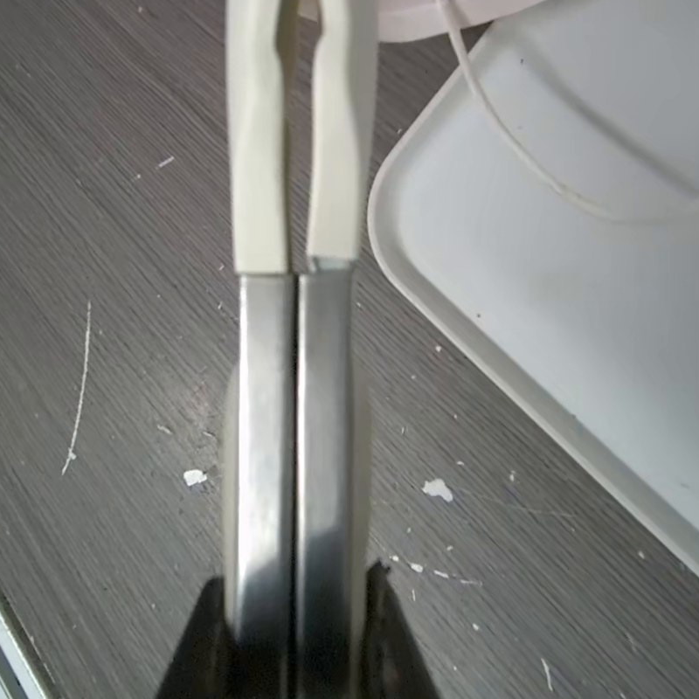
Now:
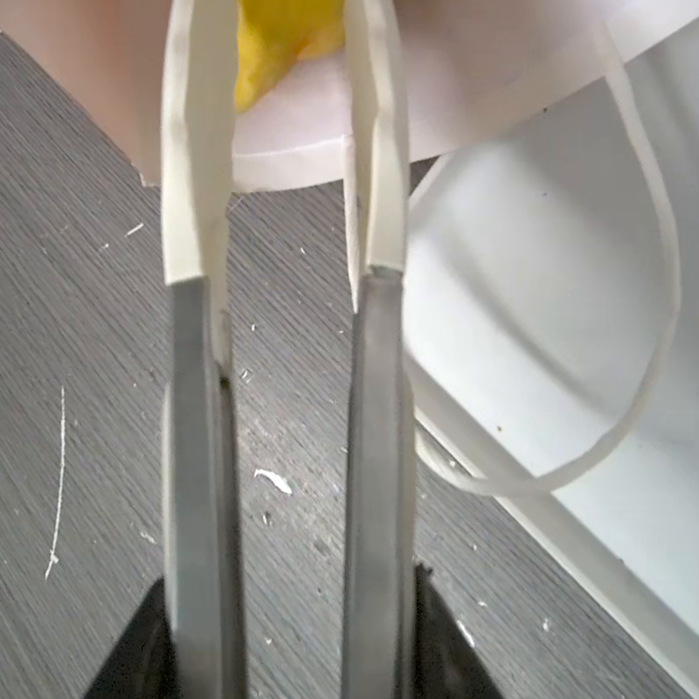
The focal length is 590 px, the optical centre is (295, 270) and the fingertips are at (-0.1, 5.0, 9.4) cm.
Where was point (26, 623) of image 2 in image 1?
[40, 517]
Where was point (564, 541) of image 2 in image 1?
[532, 400]
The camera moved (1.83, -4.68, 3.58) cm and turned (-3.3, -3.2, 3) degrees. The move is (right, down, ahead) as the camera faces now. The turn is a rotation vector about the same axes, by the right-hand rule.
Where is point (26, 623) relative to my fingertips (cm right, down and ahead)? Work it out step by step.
Match in image 1: (40, 517)
Lens distortion: small
With the camera's turn undone = (40, 517) rotated by (3.3, 3.2, -3) degrees = (95, 485)
Disparity in y = 485 - 623 = -138 px
Pixels from centre = 485 - 270 = 215 px
Depth = (focal length · move down - pixels from centre · move ahead) / disparity = (590 · (-4.68) - 215 · 3.58) / (-138) = (-2761.2 - 769.7) / (-138) = -3530.9 / (-138) = 25.6 cm
Right of the camera ≈ -11.6 cm
Down from the camera ≈ 14.4 cm
From the fingertips = (right, down, depth) - fingertips = (-11.6, 14.4, 25.6) - (-0.1, 5.0, 9.4) = (-11.5, 9.4, 16.2) cm
Between the fingers? no
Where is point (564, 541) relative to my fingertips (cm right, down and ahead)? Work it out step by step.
Match in image 1: (532, 400)
Lens distortion: small
With the camera's turn undone = (532, 400) rotated by (3.3, 3.2, -3) degrees = (574, 354)
Disparity in y = 354 - 541 = -187 px
Pixels from centre = 354 - 270 = 84 px
Depth = (focal length · move down - pixels from centre · move ahead) / disparity = (590 · (-4.68) - 84 · 3.58) / (-187) = (-2761.2 - 300.72) / (-187) = -3061.92 / (-187) = 16.4 cm
Right of the camera ≈ 7.5 cm
Down from the camera ≈ 7.1 cm
From the fingertips = (right, down, depth) - fingertips = (7.5, 7.1, 16.4) - (-0.1, 5.0, 9.4) = (7.6, 2.1, 7.0) cm
Between the fingers? no
